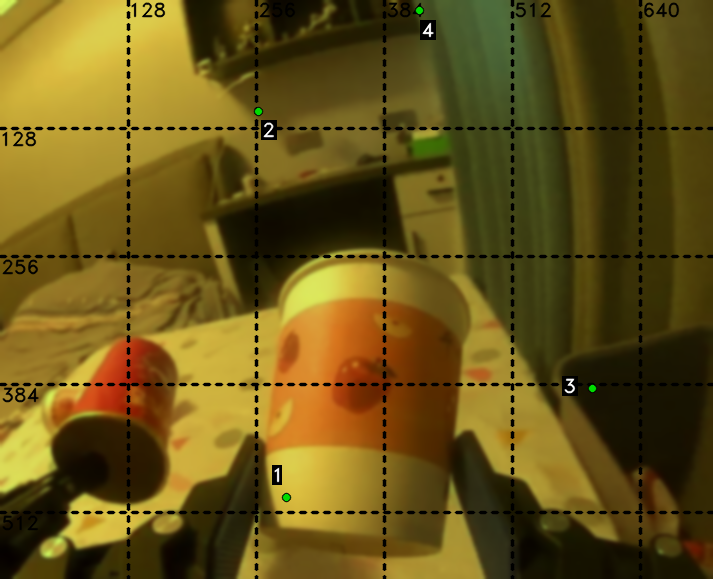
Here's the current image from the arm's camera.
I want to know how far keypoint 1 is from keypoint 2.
Around 2028 mm, point to point.

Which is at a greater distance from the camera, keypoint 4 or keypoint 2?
That's keypoint 2.

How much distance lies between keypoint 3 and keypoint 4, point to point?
Estimated: 1309 mm.

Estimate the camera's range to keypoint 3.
That's 303 mm.

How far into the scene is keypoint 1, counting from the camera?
Close to 89 mm.

